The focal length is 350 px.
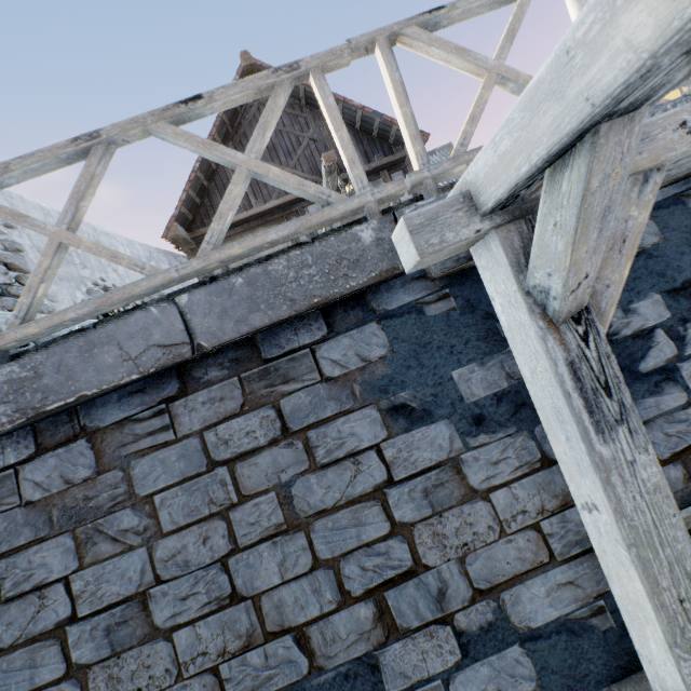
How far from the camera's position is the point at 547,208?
1149mm

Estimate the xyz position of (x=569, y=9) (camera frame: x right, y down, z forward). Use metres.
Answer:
(11.08, -16.64, 17.09)

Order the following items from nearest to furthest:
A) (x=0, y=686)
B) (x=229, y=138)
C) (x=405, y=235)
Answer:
(x=405, y=235)
(x=0, y=686)
(x=229, y=138)

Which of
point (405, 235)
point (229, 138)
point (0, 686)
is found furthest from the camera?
point (229, 138)

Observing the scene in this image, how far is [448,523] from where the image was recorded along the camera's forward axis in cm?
205

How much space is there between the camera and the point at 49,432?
2215 mm

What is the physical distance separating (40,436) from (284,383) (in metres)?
1.59

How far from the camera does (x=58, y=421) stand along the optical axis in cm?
223

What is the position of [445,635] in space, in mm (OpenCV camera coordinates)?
(560, 1627, 1938)

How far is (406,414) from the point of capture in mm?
2172

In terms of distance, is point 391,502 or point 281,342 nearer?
point 391,502

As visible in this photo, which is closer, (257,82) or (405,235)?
(405,235)

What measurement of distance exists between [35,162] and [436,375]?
9.27 feet

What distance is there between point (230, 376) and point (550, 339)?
181 cm

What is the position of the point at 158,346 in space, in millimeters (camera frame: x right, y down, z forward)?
(-1121, 3, 2068)

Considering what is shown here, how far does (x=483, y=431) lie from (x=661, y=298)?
58.4 inches

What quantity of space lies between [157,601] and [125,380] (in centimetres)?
130

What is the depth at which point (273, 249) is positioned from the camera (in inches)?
325

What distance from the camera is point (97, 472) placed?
2158 mm

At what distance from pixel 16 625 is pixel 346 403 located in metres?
2.30

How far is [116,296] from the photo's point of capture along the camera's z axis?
2.13 meters

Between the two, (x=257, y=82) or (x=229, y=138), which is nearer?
(x=257, y=82)

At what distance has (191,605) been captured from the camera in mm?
2004
